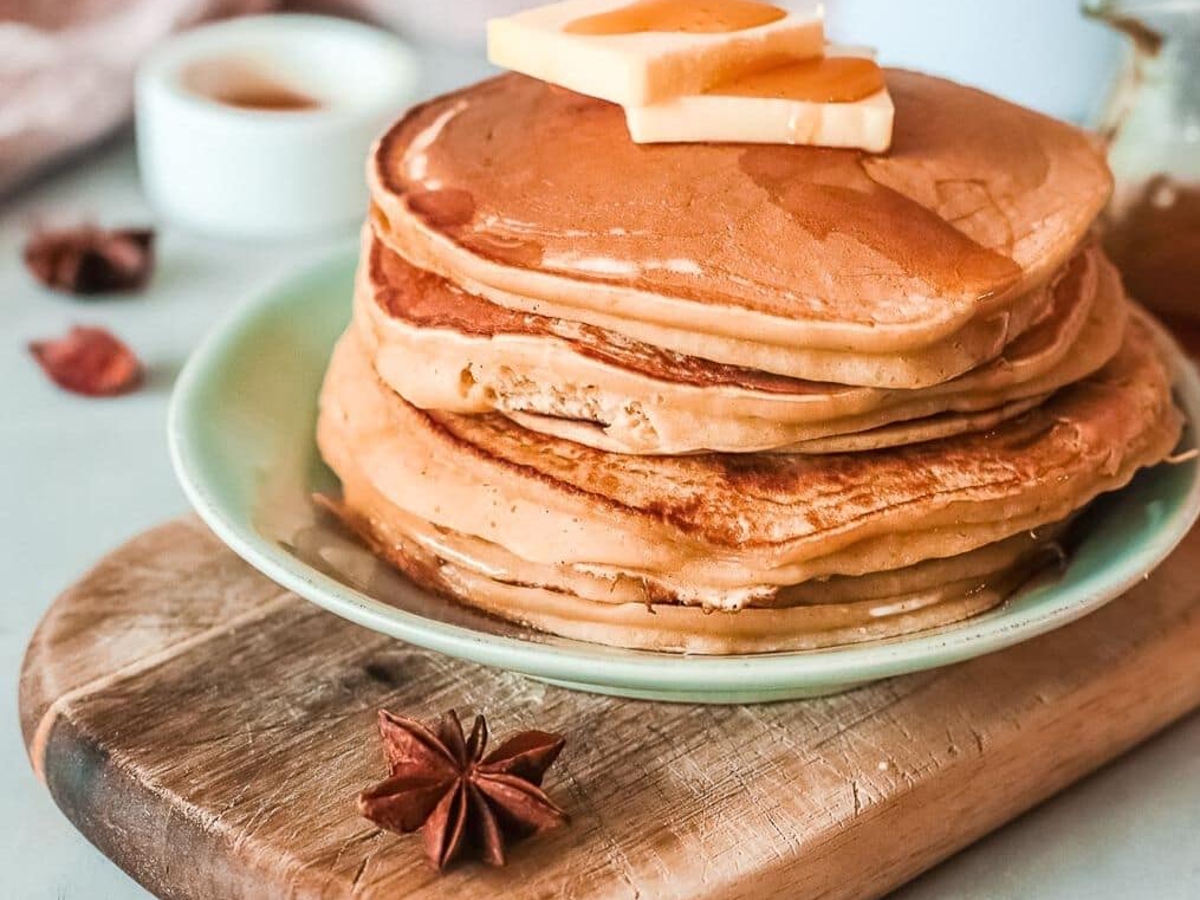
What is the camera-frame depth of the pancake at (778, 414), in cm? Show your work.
Edges: (353, 313), (1126, 332)
Real size across the view ~ 11.5 cm
Size in the image = sqrt((1126 - 353)**2 + (332 - 313)**2) = 773 px
Focal length ~ 4780 px
Distance = focal length * real size / size in the image = 4780 * 11.5 / 773 = 71.1 cm
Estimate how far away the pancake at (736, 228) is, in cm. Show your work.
Edges: (369, 209), (1104, 209)
Real size across the view ~ 11.0 cm
Size in the image = 1104 - 369 = 735 px
Distance = focal length * real size / size in the image = 4780 * 11.0 / 735 = 71.5 cm
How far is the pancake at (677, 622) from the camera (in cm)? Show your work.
Edges: (319, 513), (1058, 549)
Real size across the view ~ 11.1 cm
Size in the image = sqrt((1058 - 319)**2 + (549 - 513)**2) = 740 px
Distance = focal length * real size / size in the image = 4780 * 11.1 / 740 = 71.7 cm
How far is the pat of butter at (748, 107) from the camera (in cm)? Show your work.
Edges: (626, 108), (894, 119)
Real size across the view ~ 4.1 cm
Size in the image = sqrt((894 - 626)**2 + (119 - 108)**2) = 268 px
Distance = focal length * real size / size in the image = 4780 * 4.1 / 268 = 73.1 cm
